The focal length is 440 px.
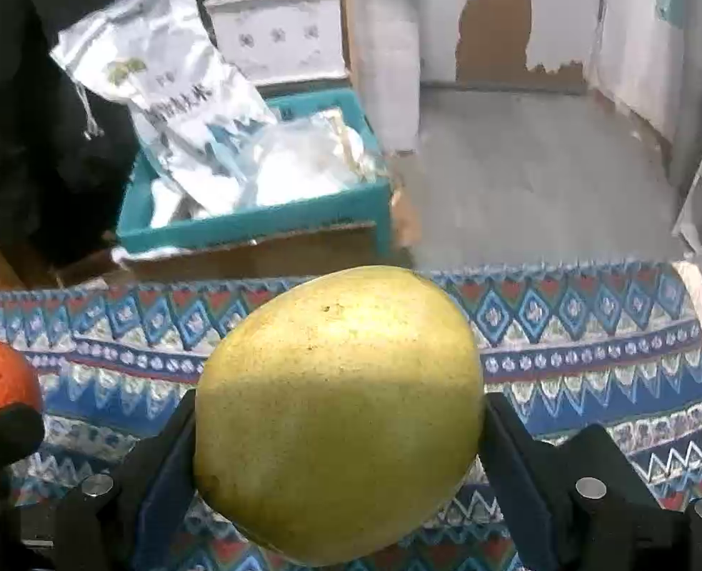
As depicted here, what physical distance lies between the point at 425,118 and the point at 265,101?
83.3cm

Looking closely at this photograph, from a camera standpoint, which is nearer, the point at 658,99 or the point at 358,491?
the point at 358,491

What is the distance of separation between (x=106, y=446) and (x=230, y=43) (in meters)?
0.622

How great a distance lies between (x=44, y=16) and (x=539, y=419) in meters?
0.754

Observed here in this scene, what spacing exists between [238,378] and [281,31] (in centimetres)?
68.6

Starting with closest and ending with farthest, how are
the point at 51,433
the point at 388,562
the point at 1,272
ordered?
the point at 388,562, the point at 51,433, the point at 1,272

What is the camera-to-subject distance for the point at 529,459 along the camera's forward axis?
0.080 m

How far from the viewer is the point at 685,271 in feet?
1.117

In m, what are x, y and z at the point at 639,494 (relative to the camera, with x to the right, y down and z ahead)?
(0.205, 0.148, 0.237)

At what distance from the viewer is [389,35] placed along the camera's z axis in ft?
3.076

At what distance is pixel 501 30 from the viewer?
52.63 inches

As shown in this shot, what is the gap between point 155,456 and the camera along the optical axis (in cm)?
8.1

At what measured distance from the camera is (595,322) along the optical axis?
1.105 ft

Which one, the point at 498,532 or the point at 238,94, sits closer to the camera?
the point at 498,532

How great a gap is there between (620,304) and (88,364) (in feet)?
1.530

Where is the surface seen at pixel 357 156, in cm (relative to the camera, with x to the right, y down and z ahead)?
(0.7, -14.7, 48.7)

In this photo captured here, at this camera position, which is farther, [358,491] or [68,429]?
[68,429]

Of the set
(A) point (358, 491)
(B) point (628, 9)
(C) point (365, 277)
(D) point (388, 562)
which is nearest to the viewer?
(A) point (358, 491)

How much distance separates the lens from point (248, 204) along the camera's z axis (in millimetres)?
542

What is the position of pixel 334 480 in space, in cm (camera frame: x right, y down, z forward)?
(-0.3, 3.6, 7.7)

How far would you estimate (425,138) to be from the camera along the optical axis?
1264 millimetres

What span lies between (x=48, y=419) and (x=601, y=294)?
48.3 cm

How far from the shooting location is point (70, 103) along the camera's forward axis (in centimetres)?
53.1
